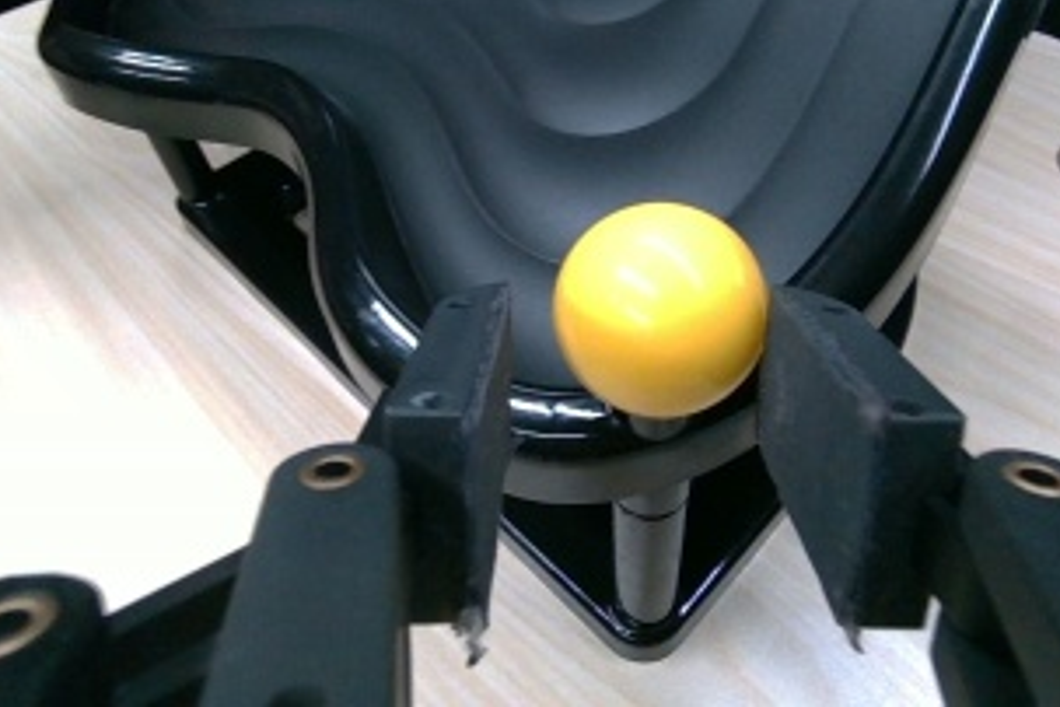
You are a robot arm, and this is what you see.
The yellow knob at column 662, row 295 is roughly 3 cm across.
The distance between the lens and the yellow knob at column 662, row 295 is 11 cm.
